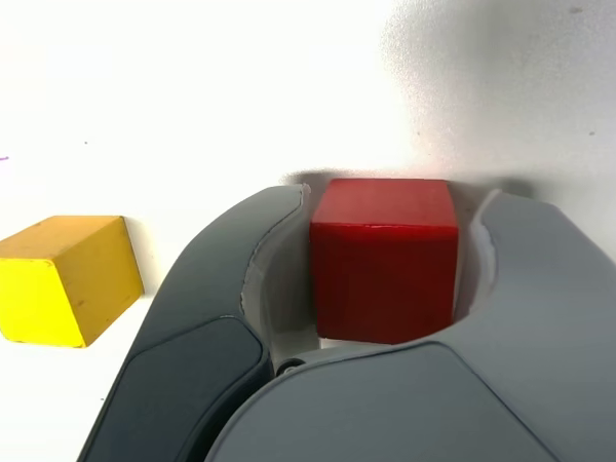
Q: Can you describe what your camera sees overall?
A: My dark grey gripper fingers are on either side of a red cube on a bright white surface. A yellow cube sits off to the left, outside the gripper. The surface has a few small dark specks and looks greyer toward the upper right.
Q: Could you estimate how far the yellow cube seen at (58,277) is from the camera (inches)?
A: 5.6
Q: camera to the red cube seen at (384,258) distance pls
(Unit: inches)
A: 4.4
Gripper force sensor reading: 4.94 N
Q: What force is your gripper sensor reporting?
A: My gripper force sensor is reporting 4.94 N.
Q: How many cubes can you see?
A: I can see two cubes.
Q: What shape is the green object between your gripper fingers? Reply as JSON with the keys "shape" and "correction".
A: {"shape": "cube", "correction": "The object between the gripper fingers is red, not green."}
